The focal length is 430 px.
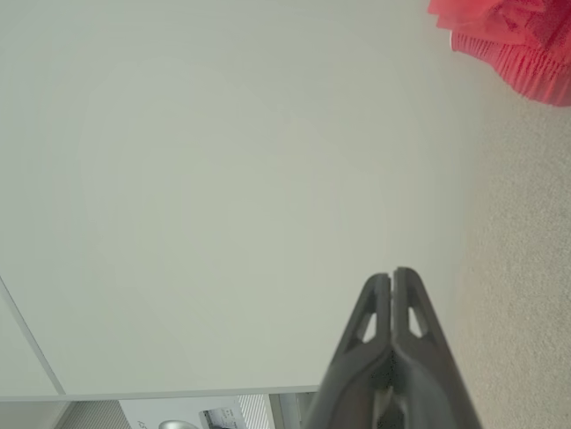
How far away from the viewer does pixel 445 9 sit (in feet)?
0.631

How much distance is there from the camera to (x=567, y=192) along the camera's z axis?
0.728 feet

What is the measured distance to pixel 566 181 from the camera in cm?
22.4

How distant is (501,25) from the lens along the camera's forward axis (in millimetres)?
165

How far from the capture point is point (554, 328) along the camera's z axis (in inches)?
9.37

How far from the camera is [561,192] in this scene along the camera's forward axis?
0.748 feet

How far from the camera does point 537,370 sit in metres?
0.262

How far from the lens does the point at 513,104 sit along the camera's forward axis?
0.301m
